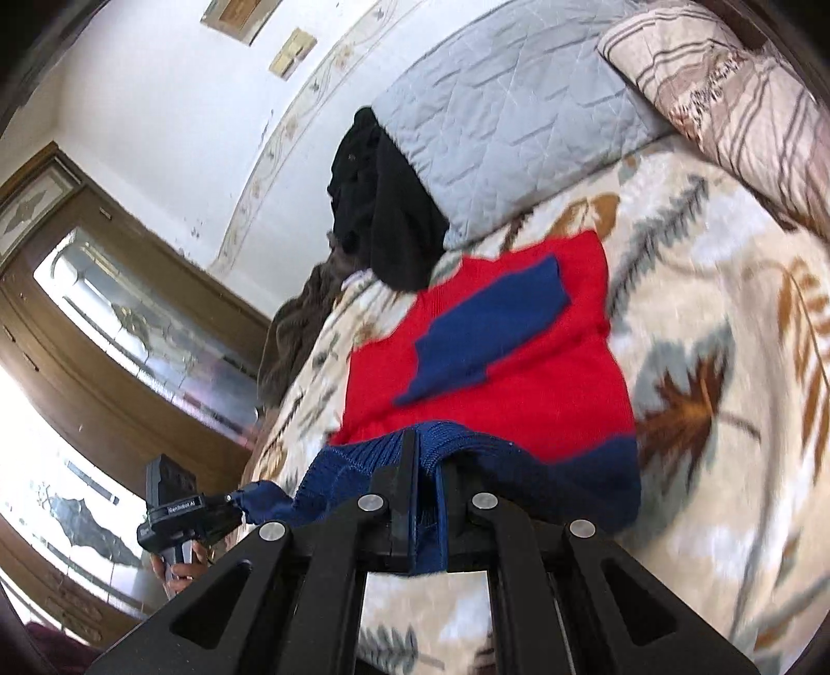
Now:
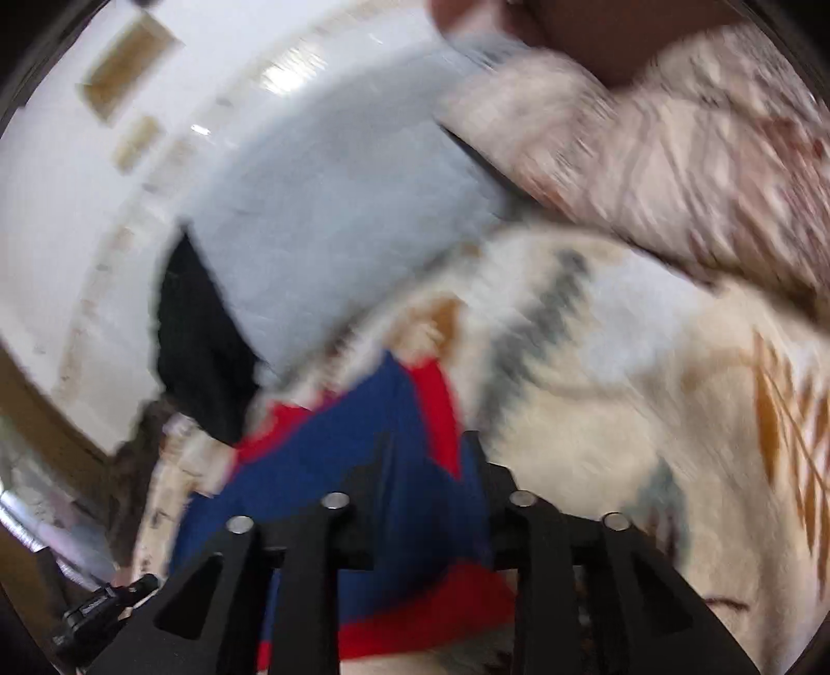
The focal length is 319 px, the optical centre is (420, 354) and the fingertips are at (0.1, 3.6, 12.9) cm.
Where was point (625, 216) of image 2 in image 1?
[738, 158]
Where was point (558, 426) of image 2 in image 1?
[670, 288]
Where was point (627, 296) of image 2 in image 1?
[725, 214]
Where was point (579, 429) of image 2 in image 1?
[683, 292]
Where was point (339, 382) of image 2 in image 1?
[523, 247]
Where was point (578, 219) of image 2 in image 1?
[705, 150]
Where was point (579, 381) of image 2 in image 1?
[688, 263]
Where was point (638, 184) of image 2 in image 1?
[748, 135]
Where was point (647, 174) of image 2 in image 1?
[755, 129]
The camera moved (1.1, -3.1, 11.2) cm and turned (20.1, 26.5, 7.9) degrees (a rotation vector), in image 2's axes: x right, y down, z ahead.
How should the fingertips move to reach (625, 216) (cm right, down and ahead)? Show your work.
In image 1: (738, 158)
Lens distortion: too large to triangulate
Estimated depth ≈ 20.0 cm
Right of the camera ≈ 16.5 cm
Down from the camera ≈ -11.2 cm
Offset = (right, down, depth) − fingertips = (16.5, -11.2, 20.0) − (0.1, 3.6, 12.9) = (16.4, -14.8, 7.1) cm
If I closed now, would that point be between the fingertips? no
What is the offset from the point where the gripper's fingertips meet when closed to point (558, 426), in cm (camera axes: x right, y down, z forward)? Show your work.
In image 1: (670, 288)
Lens distortion: too large to triangulate
Estimated depth ≈ 16.7 cm
Right of the camera ≈ 7.9 cm
Down from the camera ≈ 4.1 cm
Offset = (right, down, depth) − fingertips = (7.9, 4.1, 16.7) − (0.1, 3.6, 12.9) = (7.8, 0.5, 3.8) cm
If I closed now, would that point be between the fingertips? no
